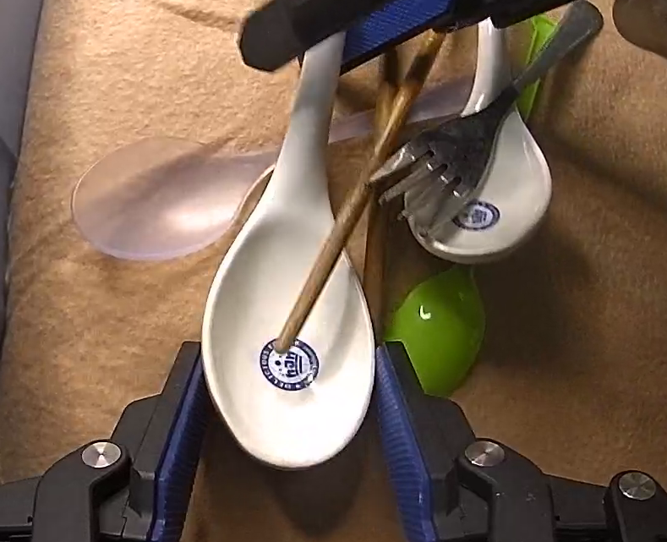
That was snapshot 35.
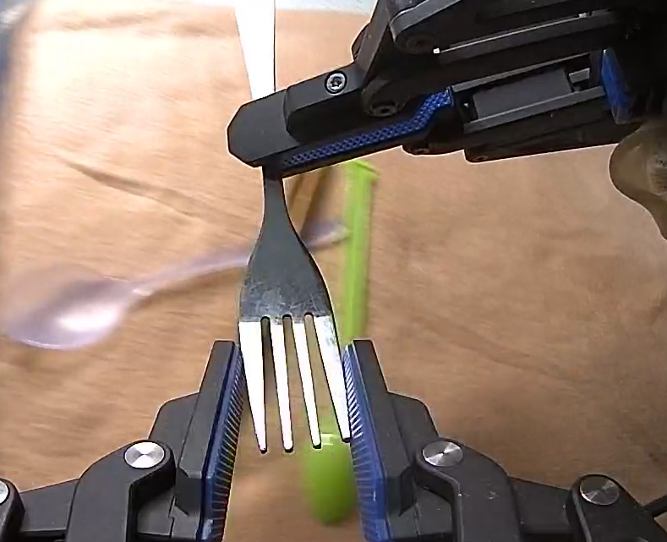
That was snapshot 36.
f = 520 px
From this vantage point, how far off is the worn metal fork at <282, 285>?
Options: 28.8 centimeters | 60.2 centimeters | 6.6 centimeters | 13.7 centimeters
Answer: 13.7 centimeters
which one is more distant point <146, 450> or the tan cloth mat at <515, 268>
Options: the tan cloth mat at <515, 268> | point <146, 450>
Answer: the tan cloth mat at <515, 268>
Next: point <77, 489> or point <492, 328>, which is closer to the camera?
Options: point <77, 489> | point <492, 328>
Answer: point <77, 489>
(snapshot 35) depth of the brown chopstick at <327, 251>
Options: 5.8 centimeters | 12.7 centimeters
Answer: 12.7 centimeters
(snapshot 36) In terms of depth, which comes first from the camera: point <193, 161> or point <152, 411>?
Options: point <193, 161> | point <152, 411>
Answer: point <152, 411>
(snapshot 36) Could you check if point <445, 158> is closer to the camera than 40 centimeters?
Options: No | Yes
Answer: Yes
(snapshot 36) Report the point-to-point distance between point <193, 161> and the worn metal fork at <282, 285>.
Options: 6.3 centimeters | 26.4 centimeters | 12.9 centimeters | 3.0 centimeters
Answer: 12.9 centimeters
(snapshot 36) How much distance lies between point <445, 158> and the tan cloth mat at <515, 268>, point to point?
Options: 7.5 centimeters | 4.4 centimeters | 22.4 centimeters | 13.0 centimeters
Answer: 7.5 centimeters
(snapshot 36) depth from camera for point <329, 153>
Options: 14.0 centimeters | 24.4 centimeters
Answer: 14.0 centimeters
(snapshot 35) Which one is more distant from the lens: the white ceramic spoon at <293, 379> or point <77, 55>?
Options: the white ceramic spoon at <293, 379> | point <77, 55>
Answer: point <77, 55>
